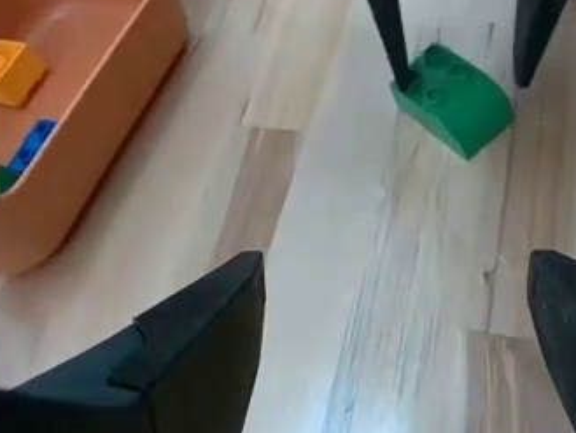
If the green block at (456, 102) tows the small orange block at (0, 72) behind it, which way is the pair heading in the image, left or right?
Right.
Tap the green block at (456, 102) on its side farthest from the small orange block at (0, 72). Does it scoot left or right as the camera sees it?
Left.
